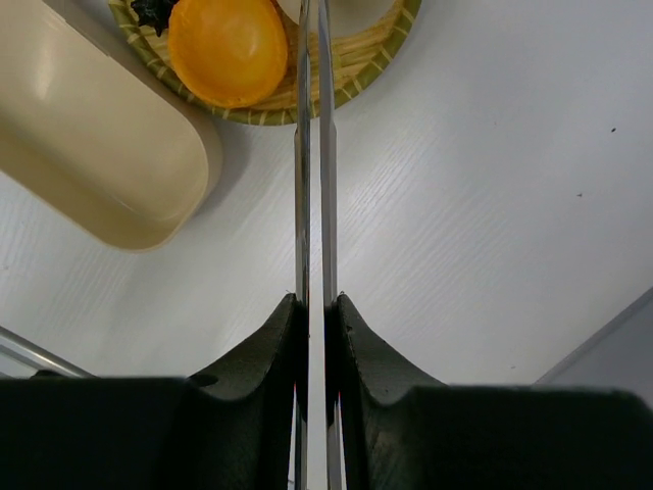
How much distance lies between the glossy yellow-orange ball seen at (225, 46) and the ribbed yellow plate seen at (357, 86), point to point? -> 7 cm
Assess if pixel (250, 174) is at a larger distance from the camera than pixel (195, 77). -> yes
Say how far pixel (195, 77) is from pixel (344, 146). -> 10 cm
